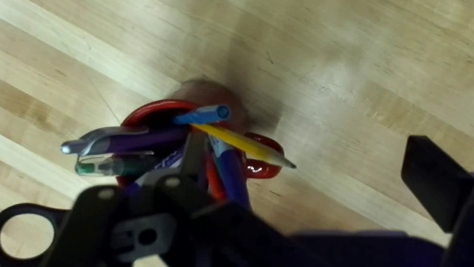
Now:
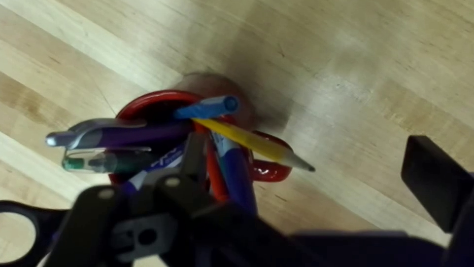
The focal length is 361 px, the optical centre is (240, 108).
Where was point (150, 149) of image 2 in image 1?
[152, 153]
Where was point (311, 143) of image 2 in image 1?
[301, 142]
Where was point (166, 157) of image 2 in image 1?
[168, 159]
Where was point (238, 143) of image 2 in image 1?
[232, 146]
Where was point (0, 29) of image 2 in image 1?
[9, 45]
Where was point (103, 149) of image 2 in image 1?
[111, 154]
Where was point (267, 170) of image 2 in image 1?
[260, 168]
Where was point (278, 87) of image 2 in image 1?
[268, 91]
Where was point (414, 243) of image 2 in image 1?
on the gripper
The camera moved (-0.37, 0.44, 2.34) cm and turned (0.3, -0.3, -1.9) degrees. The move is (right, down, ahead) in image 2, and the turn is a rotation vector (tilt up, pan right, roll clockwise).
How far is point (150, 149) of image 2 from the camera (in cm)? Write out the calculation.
Match in image 1: (152, 153)
Lens distortion: small
With the camera's turn undone = (152, 153) rotated by (-0.3, 0.3, 1.9) degrees = (152, 152)
Disparity in y = 152 - 149 = 3 px, too small to triangulate
Depth by eye ≈ 21.3 cm
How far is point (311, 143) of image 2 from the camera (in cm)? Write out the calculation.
Match in image 1: (301, 142)
Lens distortion: small
With the camera's turn undone = (301, 142) rotated by (-0.3, 0.3, 1.9) degrees = (302, 146)
Disparity in x = 302 - 311 = -9 px, too small to triangulate
Depth by eye ≈ 28.3 cm
